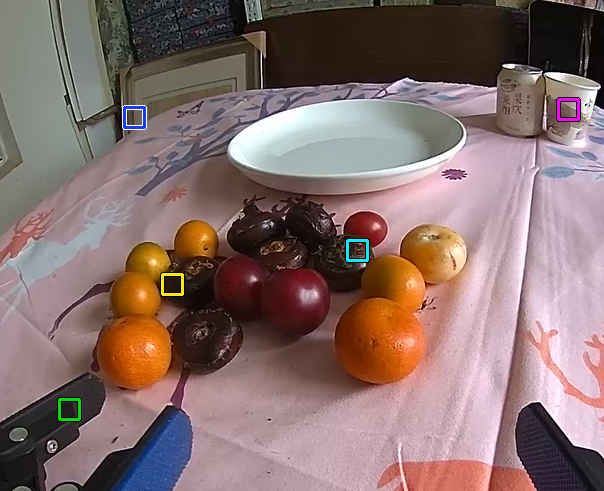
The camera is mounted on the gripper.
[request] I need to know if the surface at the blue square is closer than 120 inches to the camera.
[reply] Yes
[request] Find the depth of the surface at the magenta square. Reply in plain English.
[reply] The camera's distance to the surface at the magenta square comes out to 15.4 inches.
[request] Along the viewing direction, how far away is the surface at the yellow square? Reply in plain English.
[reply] The range from the camera to the surface at the yellow square is 11.0 inches.
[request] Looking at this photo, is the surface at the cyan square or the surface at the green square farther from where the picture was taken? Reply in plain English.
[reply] Comparing the surface at the cyan square with the surface at the green square, the object at greater depth is the surface at the cyan square.
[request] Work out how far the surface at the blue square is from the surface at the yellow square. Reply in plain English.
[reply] Measured point to point, the surface at the blue square and the surface at the yellow square are 58.7 inches apart.
